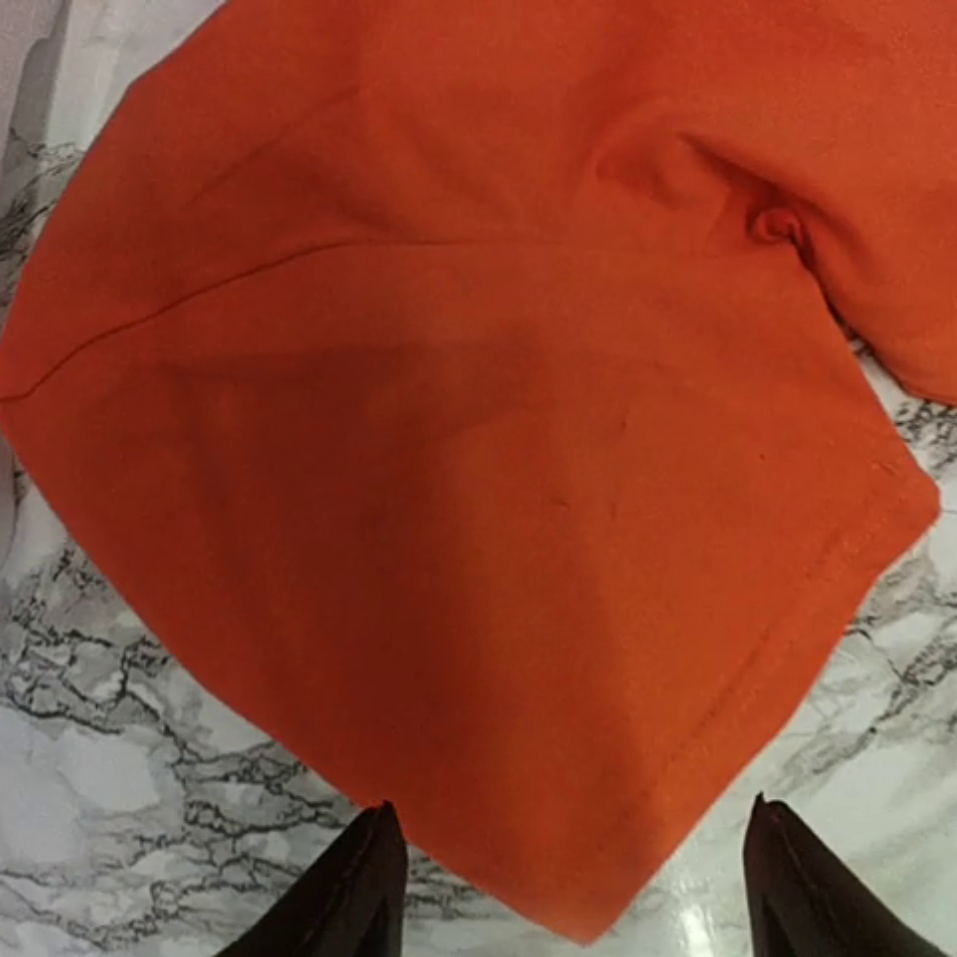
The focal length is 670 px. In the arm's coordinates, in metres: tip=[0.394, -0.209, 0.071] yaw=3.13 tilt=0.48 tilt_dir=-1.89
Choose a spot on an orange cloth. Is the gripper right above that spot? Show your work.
Orange cloth: at (429, 377)
Going straight down, the gripper lands at: (537, 727)
Offset right in the image: about -0.023 m
Offset up in the image: about 0.081 m
Image right, in the arm's axes = (cos(yaw), sin(yaw)) = (cos(3.13), sin(3.13)) = (-1.000, 0.012)
Image up, in the arm's axes = (-sin(yaw), cos(yaw)) = (-0.012, -1.000)
Move = offset right * image right + offset up * image up = -0.023 * (-1.000, 0.012) + 0.081 * (-0.012, -1.000) = (0.022, -0.081) m
Target = tip + move = (0.394, -0.209) + (0.022, -0.081) = (0.416, -0.290) m
Length of the move = sqrt(0.022^2 + (-0.081)^2) = 0.084 m
Lined up (within 0.02 m)? 0.084 >= 0.02, so no
